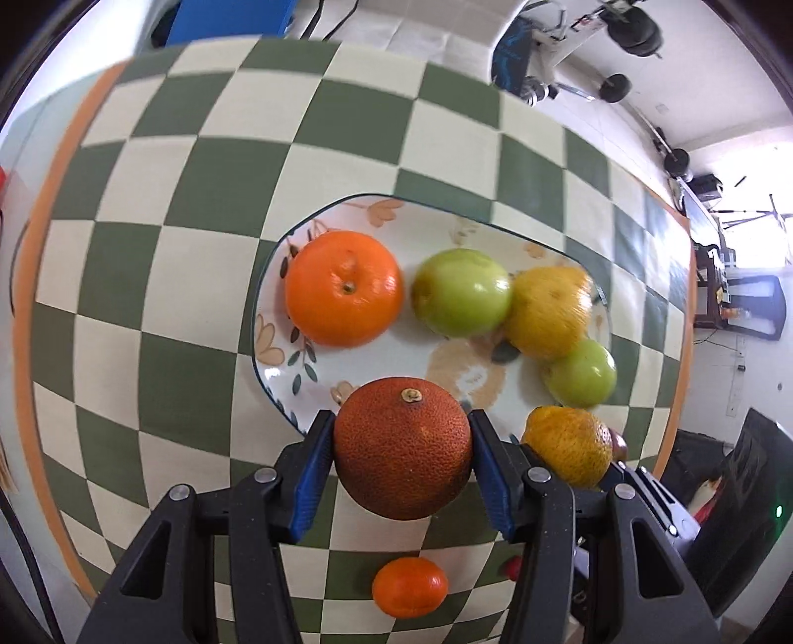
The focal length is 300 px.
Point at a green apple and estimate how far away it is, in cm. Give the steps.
Location: (461, 294)
Endpoints: (460, 248), (460, 337)
Size in the image = 337 - 248 = 89 px
Actual size ≈ 4.9 cm
Distance from the camera = focal length * actual size / size in the image = 300 * 4.9 / 89 = 16.5 cm
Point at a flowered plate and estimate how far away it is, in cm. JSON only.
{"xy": [304, 376], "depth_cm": 17.4}
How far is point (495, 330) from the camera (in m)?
0.212
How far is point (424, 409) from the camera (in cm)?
9.4
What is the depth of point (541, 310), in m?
0.163
